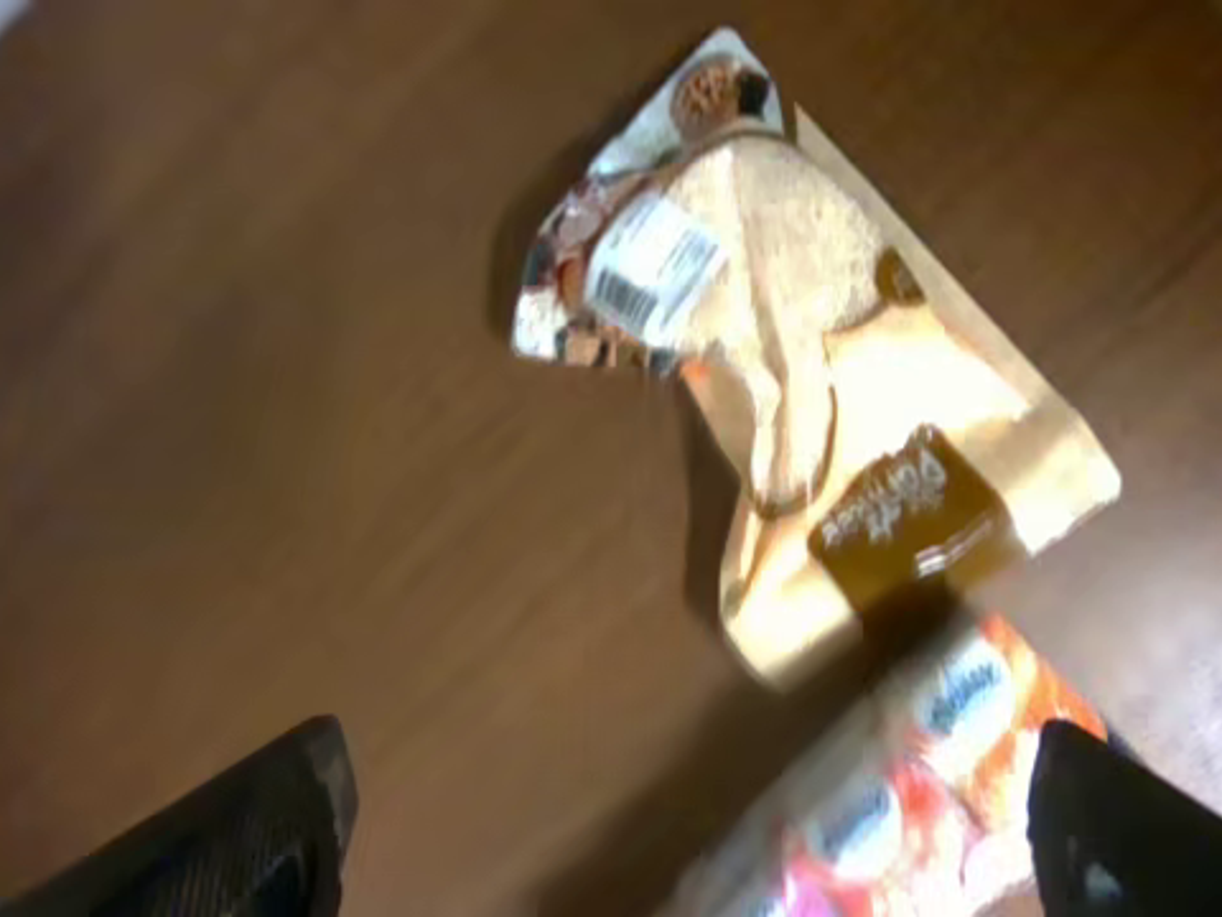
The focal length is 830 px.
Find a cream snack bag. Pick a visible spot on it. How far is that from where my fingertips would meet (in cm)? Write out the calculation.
Where the fingertips would meet: pixel (690, 760), depth ≈ 9.5 cm
Cream snack bag: pixel (731, 271), depth ≈ 29.5 cm
Ahead = object depth - fingertip depth = 29.5 - 9.5 = 20.0 cm
Right of the fingertips ≈ 1.4 cm
Down from the fingertips ≈ -10.1 cm
Distance = √(ahead² + right² + down²) = √(20.0² + 1.4² + (-10.1)²) = 22.4 cm
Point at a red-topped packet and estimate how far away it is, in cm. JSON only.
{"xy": [884, 831], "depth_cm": 26.4}
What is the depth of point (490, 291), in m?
0.335
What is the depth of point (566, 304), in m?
0.305
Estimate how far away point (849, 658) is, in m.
0.327
